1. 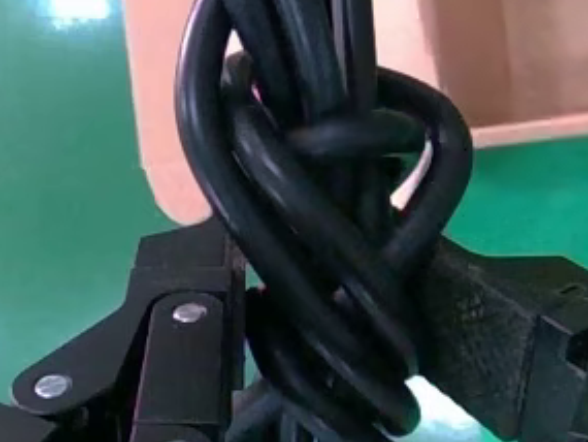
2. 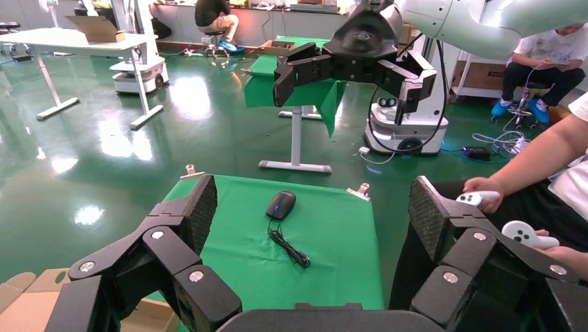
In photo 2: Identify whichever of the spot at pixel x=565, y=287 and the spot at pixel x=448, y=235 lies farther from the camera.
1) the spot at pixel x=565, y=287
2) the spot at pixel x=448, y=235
2) the spot at pixel x=448, y=235
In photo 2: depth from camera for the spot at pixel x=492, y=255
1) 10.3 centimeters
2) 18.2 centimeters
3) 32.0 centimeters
1) 10.3 centimeters
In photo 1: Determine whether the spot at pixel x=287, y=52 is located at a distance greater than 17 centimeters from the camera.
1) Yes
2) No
2) No
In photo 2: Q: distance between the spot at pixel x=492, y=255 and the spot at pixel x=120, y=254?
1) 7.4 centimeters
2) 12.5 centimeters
2) 12.5 centimeters
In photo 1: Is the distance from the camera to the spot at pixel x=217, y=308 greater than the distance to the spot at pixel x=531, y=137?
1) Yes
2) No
2) No
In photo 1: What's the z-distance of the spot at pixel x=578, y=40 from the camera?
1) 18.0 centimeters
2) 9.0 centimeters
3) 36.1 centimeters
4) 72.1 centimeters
3) 36.1 centimeters
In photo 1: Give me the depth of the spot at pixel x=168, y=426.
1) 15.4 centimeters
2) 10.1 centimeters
2) 10.1 centimeters
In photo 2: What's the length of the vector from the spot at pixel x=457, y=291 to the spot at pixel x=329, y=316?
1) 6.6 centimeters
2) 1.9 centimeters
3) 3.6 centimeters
3) 3.6 centimeters
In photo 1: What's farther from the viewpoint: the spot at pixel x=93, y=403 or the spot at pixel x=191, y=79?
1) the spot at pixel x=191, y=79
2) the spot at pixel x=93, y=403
1) the spot at pixel x=191, y=79
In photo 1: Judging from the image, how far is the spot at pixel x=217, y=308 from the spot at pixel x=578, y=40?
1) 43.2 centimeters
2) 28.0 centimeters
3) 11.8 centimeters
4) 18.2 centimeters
2) 28.0 centimeters
